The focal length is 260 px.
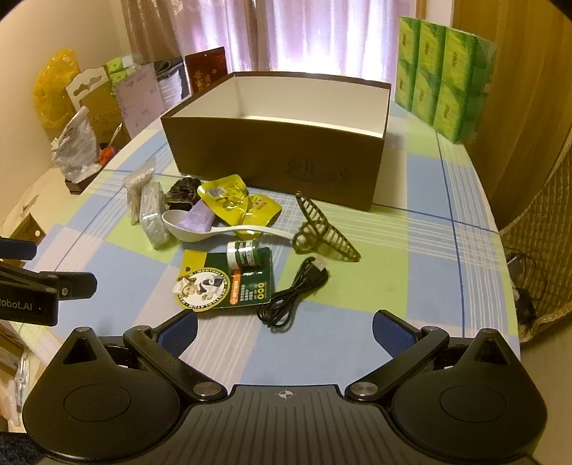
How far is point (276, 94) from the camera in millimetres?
507

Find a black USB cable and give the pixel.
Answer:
[296,293]

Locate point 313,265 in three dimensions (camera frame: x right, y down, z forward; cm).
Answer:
(3.0, 1.9, 28.1)

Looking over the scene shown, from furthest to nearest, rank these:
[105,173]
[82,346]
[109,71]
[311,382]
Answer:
1. [109,71]
2. [105,173]
3. [311,382]
4. [82,346]

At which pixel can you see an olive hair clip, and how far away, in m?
(321,235), 0.333 m

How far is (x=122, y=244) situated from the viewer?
35.2 centimetres

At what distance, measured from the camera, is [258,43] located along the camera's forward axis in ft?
3.969

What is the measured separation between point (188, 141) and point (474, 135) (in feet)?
1.988

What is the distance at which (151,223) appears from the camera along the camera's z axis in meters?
0.313

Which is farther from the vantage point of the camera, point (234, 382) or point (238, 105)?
point (238, 105)

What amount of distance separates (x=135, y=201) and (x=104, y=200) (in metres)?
0.155

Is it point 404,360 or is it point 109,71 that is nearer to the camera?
point 404,360

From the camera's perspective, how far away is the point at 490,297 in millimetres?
261

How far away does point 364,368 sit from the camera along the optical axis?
0.233 metres

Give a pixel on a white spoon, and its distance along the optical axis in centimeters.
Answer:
(214,230), 32.9 centimeters

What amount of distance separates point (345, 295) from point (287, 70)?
1524 mm

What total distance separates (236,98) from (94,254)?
44.6 centimetres

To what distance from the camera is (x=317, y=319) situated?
0.269 metres

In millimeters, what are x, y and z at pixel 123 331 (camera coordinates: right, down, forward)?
(-193, 100, 264)

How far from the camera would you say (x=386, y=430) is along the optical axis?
42 millimetres

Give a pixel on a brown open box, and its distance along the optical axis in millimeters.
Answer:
(271,150), 341 millimeters
